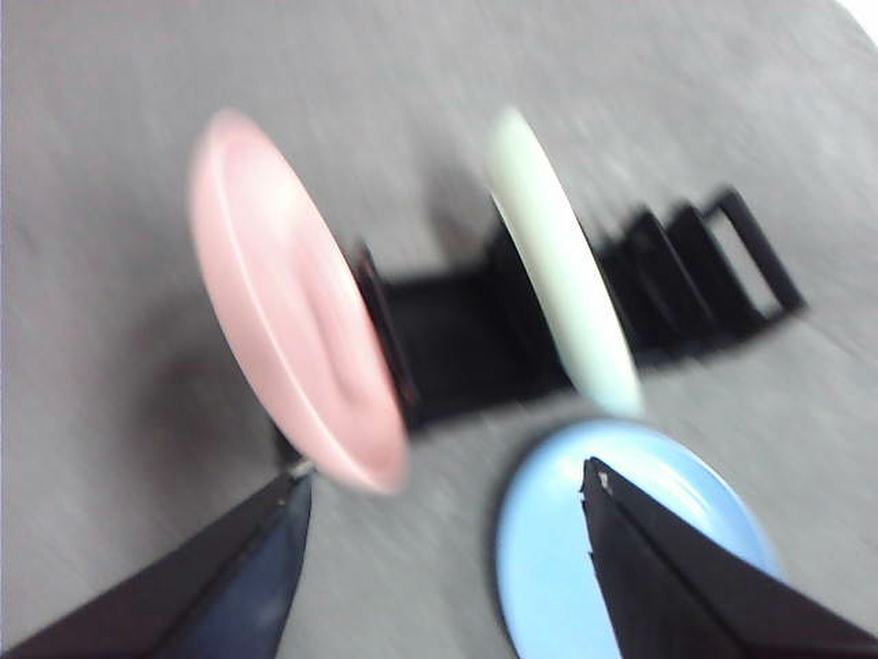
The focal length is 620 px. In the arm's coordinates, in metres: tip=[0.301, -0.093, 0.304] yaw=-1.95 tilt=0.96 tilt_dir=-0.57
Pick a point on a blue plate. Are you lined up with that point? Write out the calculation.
Blue plate: at (548, 551)
Going straight down, the gripper lands at: (323, 647)
Error right in the image: about 0.140 m
Error up in the image: about 0.059 m
Image right, in the arm's axes = (cos(yaw), sin(yaw)) = (cos(-1.95), sin(-1.95)) = (-0.370, -0.929)
Image up, in the arm's axes = (-sin(yaw), cos(yaw)) = (0.929, -0.370)
Move = error right * image right + error up * image up = 0.140 * (-0.370, -0.929) + 0.059 * (0.929, -0.370) = (0.003, -0.152) m
Goal = tip + move = (0.301, -0.093) + (0.003, -0.152) = (0.304, -0.245) m
Distance to move = sqrt(0.003^2 + (-0.152)^2) = 0.152 m
Lined up (within 0.02 m)? 0.152 >= 0.02, so no
